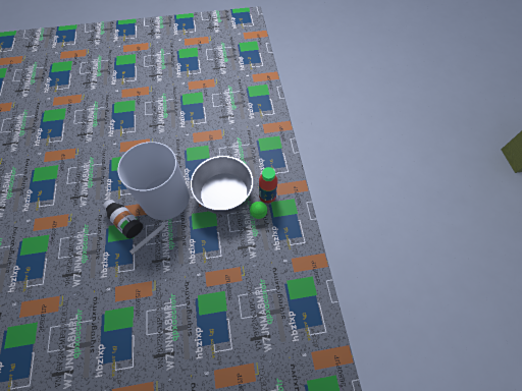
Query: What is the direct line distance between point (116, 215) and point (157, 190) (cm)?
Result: 16
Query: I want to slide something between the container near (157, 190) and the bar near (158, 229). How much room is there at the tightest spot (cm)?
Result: 1
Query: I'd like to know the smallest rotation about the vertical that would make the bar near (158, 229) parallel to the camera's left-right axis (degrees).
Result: 46
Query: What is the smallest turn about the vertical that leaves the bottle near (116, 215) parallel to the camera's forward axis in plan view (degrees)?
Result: 49
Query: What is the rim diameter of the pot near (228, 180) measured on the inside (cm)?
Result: 14
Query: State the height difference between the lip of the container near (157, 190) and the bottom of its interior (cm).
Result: 15
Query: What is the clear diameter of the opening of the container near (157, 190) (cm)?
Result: 12
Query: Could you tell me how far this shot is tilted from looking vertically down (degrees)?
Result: 27
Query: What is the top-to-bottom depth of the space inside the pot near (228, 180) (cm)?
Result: 6
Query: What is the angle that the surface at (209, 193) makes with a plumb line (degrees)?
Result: 90
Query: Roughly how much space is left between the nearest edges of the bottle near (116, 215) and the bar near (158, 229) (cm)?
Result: 2
